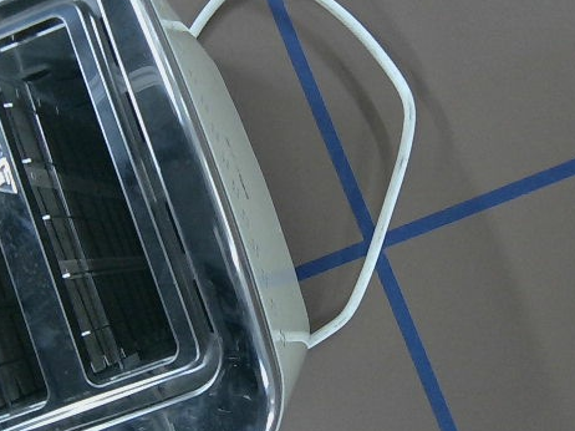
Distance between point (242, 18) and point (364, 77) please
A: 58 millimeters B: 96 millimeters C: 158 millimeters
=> B
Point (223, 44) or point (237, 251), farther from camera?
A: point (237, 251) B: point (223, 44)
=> B
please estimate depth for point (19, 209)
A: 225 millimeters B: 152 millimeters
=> A
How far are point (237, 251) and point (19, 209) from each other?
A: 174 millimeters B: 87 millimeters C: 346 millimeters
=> B
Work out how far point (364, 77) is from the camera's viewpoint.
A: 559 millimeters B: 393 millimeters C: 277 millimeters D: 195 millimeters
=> B
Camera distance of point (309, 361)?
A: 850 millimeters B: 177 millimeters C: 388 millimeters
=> C
